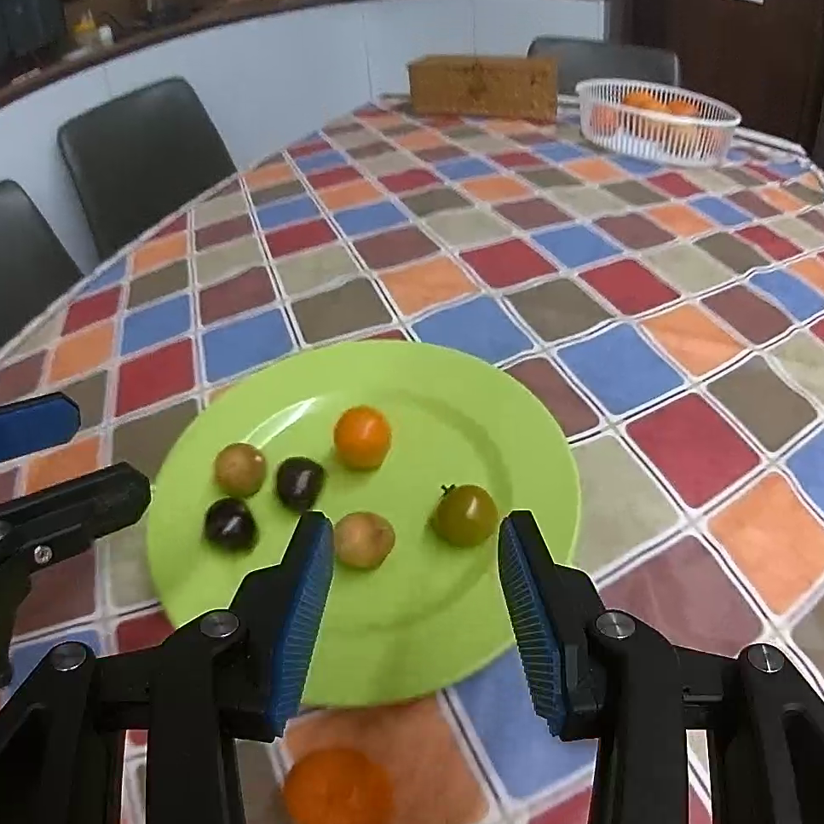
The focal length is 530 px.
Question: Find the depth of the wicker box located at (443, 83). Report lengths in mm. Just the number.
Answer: 794

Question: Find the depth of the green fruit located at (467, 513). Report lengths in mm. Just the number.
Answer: 231

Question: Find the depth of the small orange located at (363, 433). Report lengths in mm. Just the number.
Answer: 266

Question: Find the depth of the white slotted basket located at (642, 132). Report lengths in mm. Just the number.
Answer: 639

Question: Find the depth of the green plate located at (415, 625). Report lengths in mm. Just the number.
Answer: 207

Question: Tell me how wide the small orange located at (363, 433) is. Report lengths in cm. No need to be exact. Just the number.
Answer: 3

